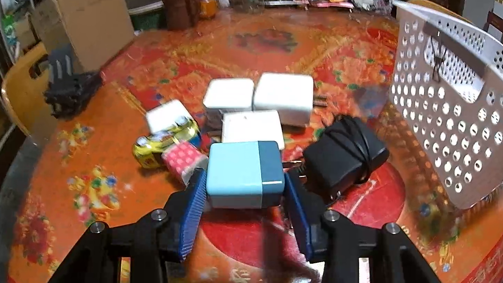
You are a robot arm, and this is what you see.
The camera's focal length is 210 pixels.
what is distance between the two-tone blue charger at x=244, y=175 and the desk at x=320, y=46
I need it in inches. 12.6
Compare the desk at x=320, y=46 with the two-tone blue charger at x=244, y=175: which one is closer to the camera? two-tone blue charger
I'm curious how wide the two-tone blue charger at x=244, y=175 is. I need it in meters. 0.044
